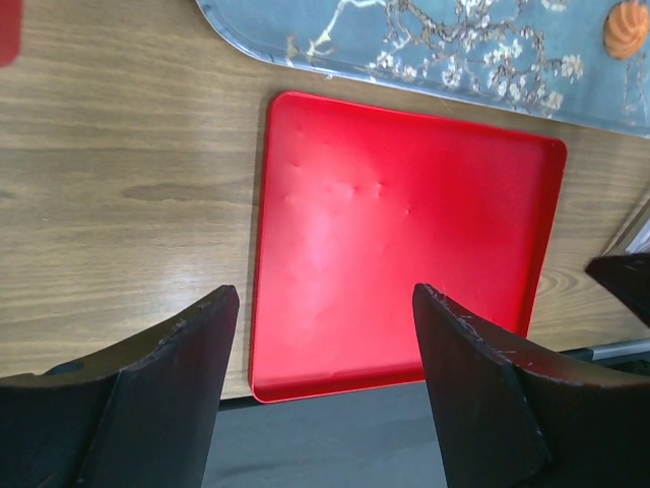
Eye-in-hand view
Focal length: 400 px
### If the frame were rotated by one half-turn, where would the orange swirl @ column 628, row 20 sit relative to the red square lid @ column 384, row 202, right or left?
left

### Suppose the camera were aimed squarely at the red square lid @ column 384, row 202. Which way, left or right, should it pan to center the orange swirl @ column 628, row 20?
right

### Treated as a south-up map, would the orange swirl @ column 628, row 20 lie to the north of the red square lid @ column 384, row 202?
no

